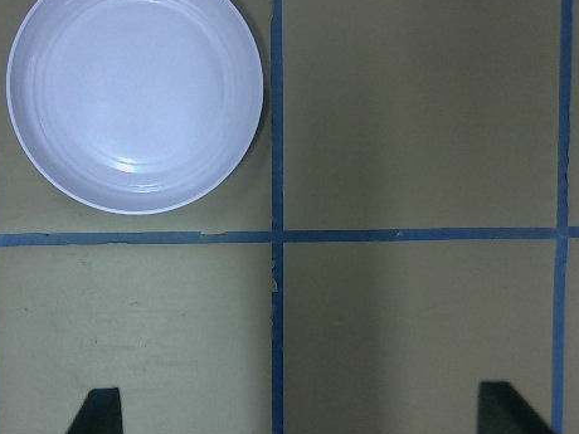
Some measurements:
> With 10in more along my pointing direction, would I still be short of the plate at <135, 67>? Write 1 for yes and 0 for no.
1
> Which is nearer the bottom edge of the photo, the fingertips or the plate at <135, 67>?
the fingertips
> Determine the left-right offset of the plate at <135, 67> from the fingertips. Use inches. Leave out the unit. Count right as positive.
-4.3
